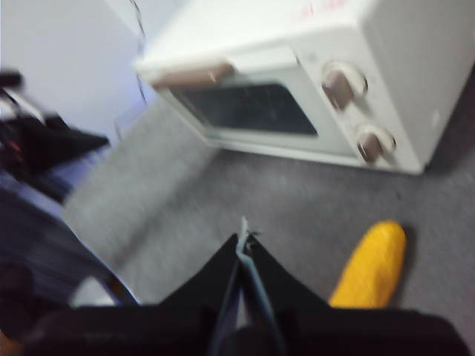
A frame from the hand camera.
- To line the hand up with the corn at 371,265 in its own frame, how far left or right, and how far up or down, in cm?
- Right 11.1 cm and down 10.5 cm.
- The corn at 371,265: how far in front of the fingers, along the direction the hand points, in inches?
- Approx. 5.0 in.
